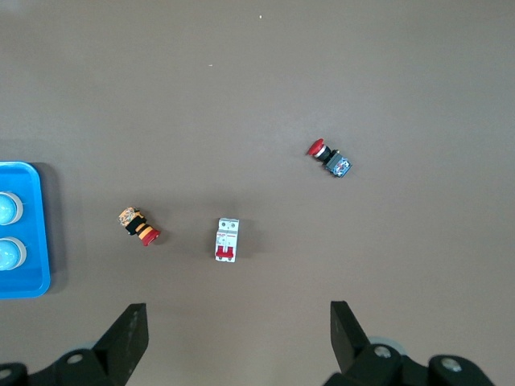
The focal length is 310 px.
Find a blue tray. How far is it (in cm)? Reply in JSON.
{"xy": [27, 281], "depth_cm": 61.4}
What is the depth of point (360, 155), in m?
0.60
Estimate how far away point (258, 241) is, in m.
0.62
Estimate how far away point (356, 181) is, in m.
0.61
